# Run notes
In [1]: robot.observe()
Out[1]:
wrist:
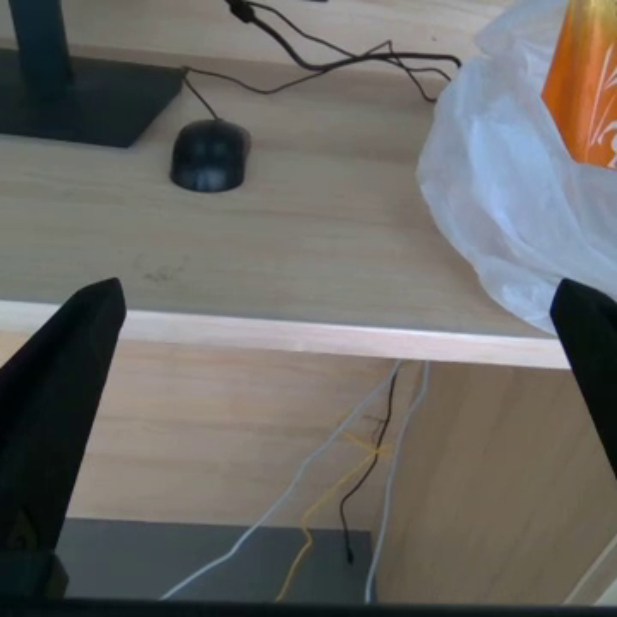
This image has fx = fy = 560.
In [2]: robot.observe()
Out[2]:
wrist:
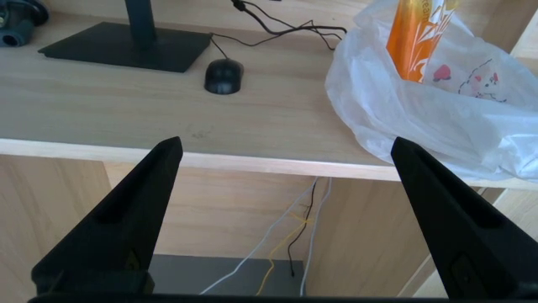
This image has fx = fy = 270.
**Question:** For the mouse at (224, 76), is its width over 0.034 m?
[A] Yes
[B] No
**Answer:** [A] Yes

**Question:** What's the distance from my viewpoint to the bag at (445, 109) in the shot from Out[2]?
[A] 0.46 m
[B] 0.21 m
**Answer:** [B] 0.21 m

